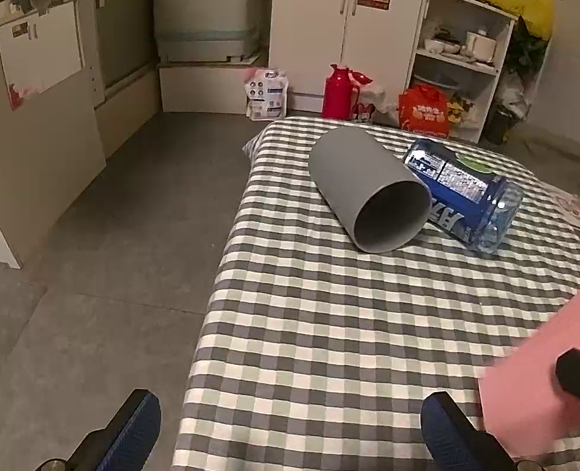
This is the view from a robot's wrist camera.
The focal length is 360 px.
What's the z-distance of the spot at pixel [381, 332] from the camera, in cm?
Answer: 23.0 centimeters
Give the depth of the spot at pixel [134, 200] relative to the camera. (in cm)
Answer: 119.5 centimeters
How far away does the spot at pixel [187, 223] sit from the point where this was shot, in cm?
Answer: 110.8 centimeters
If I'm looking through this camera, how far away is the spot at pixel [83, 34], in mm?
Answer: 1066 millimeters
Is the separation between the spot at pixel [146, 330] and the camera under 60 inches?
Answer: yep
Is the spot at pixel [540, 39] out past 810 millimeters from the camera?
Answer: yep
